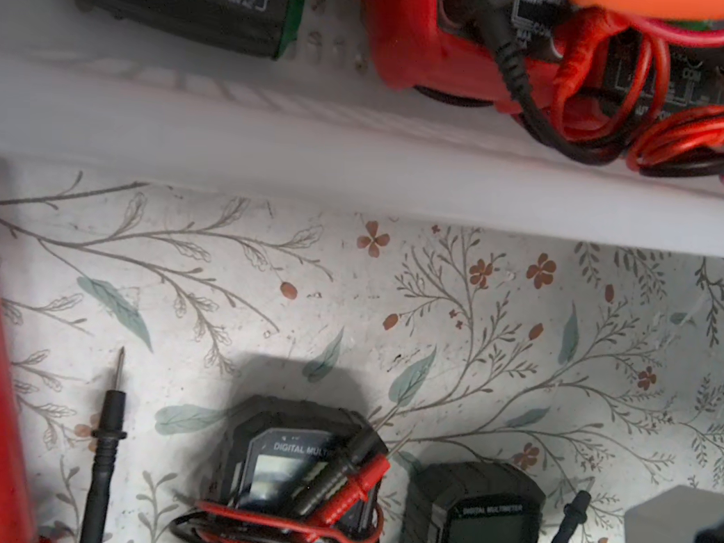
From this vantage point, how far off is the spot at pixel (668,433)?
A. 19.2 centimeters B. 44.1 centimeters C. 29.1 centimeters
C
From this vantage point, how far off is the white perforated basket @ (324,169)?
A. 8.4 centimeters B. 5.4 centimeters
A
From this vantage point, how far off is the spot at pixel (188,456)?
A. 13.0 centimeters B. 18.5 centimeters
B
